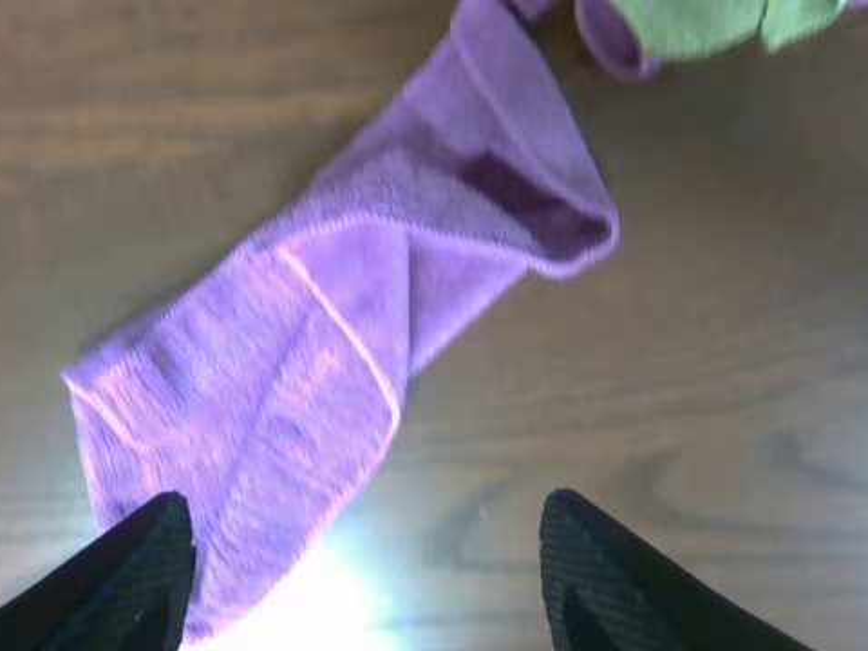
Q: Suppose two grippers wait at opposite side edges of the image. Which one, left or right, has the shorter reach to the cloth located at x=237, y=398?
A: left
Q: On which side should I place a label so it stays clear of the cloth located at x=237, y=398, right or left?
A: right
